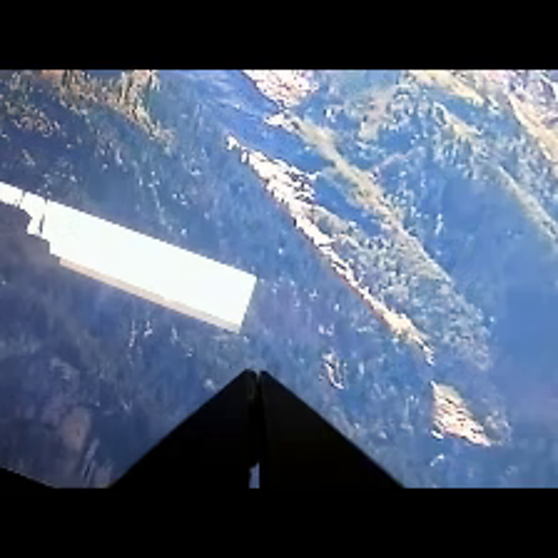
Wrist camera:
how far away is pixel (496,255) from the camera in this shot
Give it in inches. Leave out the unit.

12.1

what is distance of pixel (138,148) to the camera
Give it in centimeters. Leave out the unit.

32.7

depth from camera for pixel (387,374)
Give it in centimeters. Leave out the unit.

31.9

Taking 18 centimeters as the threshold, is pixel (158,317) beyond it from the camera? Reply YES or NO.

YES

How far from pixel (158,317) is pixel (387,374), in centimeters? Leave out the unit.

13.3

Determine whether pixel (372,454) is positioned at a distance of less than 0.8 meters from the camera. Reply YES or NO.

YES

